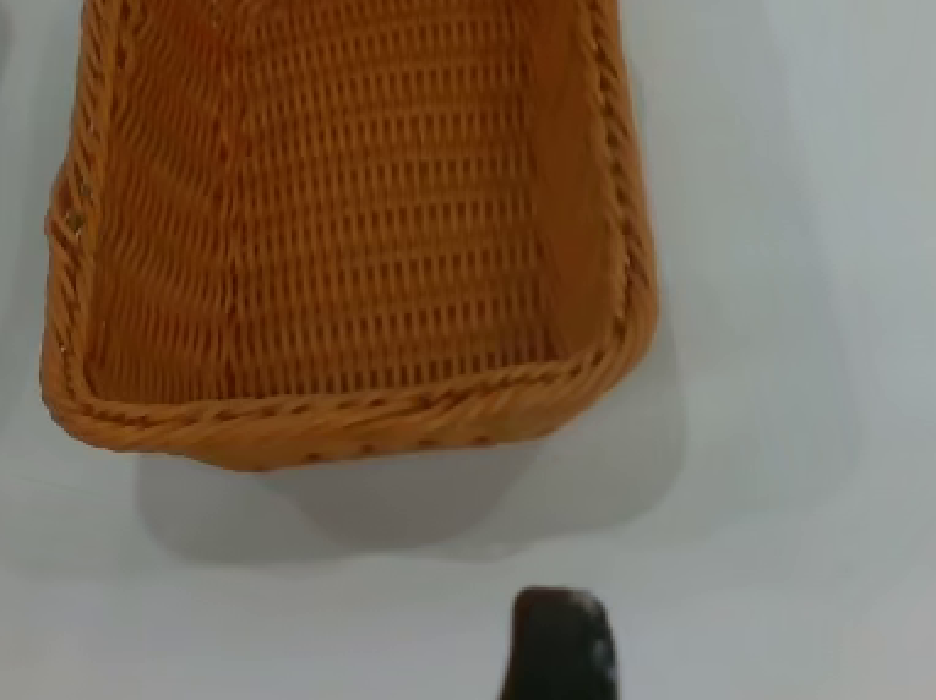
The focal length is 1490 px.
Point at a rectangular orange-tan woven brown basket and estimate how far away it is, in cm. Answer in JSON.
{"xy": [346, 116], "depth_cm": 61.8}
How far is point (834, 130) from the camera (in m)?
0.581
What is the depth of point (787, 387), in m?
0.524
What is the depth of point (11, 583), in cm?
53.4
